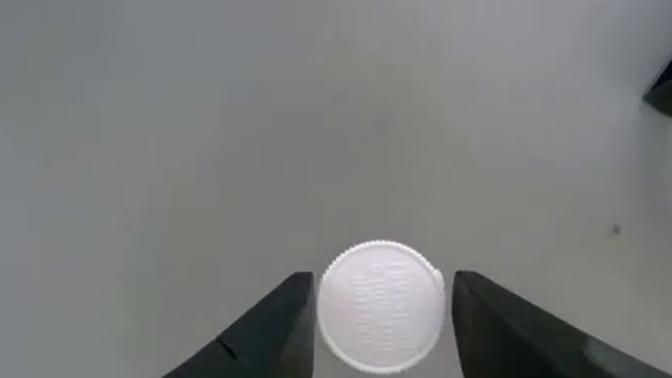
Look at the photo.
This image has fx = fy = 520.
> What's the camera depth reading for the spot at pixel (537, 98), in inches? Reply in plain English.
That's 6.9 inches.
> Where along the depth axis is the spot at pixel (385, 132), counting from the camera, in inches? Reply in plain English.
It's roughly 7.1 inches from the lens.
> Estimate how far from the lens the spot at pixel (23, 142) is. In inches, please. Reply in plain English.
Around 7.6 inches.
> Camera distance of the spot at pixel (510, 113), in inches? Reply in plain English.
7.0 inches from the camera.
> Give the depth of the spot at pixel (246, 121) relative to the camera. In inches, please. Reply in plain English.
7.3 inches.
> How far do you reckon the spot at pixel (23, 142) is from the spot at pixel (627, 345), in inches? Reply in plain English.
My estimate is 8.7 inches.
> Using depth, how far is the spot at pixel (108, 189) from the spot at pixel (246, 121), in inches? Reply in plain English.
It's about 2.2 inches.
> Distance of the spot at pixel (627, 345) from the lens, in inches? Reply in plain English.
I'd estimate 6.4 inches.
